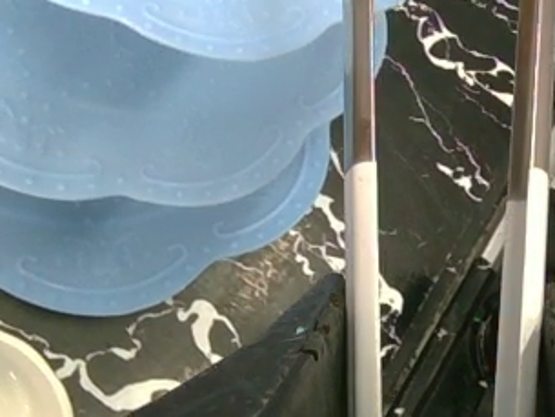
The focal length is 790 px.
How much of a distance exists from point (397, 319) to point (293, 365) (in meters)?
0.346

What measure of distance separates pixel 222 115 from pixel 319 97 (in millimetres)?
38

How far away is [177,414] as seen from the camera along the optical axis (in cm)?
8.9

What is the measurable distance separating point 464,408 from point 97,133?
266mm

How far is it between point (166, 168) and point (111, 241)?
10.1 cm

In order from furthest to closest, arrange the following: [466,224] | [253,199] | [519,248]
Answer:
[466,224]
[253,199]
[519,248]

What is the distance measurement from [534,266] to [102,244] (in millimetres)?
288

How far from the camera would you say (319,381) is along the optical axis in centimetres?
10.7

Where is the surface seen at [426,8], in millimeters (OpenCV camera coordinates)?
(91, -122, 474)

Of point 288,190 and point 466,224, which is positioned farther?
point 466,224

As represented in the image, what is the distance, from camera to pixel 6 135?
0.276m

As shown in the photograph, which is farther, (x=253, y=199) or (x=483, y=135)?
(x=483, y=135)

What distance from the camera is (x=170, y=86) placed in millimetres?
305

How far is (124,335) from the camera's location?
0.391 metres

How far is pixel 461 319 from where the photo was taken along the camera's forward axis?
1.489 ft

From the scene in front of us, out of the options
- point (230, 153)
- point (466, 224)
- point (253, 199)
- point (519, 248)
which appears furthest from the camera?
point (466, 224)

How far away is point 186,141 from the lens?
30.0cm

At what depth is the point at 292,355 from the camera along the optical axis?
0.106m

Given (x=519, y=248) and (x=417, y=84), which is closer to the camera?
(x=519, y=248)

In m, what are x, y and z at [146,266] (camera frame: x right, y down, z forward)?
(-0.057, 0.027, 0.384)

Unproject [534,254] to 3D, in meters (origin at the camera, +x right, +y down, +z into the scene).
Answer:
(0.040, 0.007, 0.120)

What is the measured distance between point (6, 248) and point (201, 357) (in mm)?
101

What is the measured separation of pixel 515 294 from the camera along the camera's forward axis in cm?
11.9
